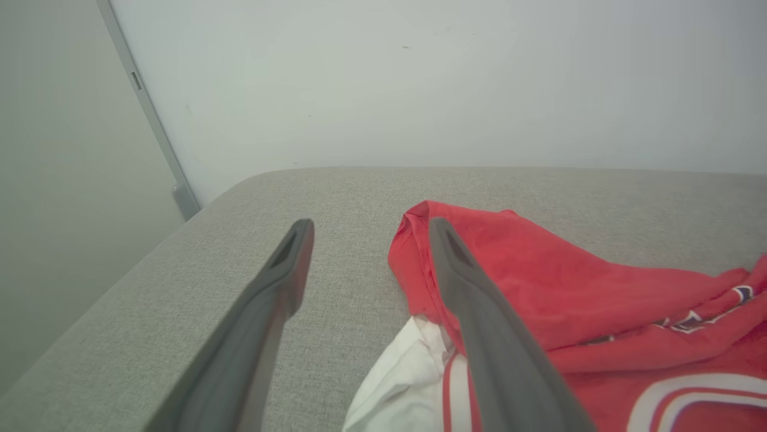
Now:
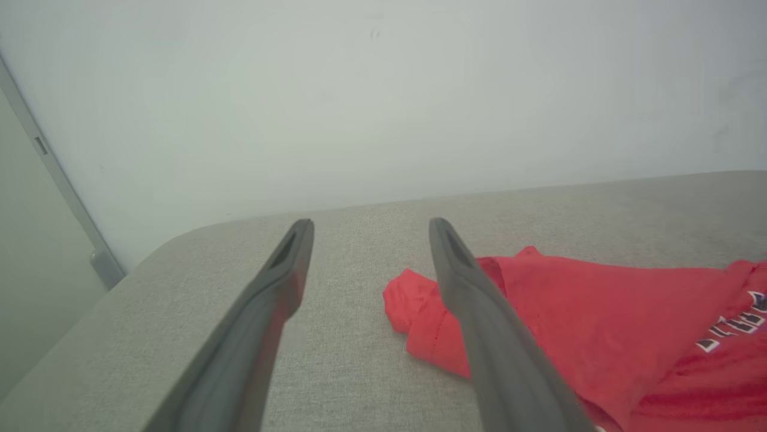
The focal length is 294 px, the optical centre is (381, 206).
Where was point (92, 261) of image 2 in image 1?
[173, 193]
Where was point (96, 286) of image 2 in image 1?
[175, 216]
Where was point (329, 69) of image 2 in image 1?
[414, 17]
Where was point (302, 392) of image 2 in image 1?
[372, 333]
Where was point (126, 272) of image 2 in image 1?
[201, 207]
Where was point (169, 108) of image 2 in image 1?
[251, 52]
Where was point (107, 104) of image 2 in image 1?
[196, 44]
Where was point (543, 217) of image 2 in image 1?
[644, 200]
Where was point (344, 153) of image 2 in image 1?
[417, 111]
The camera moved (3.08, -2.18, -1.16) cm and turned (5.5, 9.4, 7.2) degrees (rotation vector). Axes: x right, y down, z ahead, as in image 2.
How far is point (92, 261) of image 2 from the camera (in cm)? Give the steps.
Match in image 1: (173, 193)
Lens distortion: too large to triangulate
Estimated depth ≈ 67.7 cm
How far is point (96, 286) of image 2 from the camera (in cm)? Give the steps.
Match in image 1: (175, 216)
Lens distortion: too large to triangulate
Estimated depth ≈ 68.6 cm
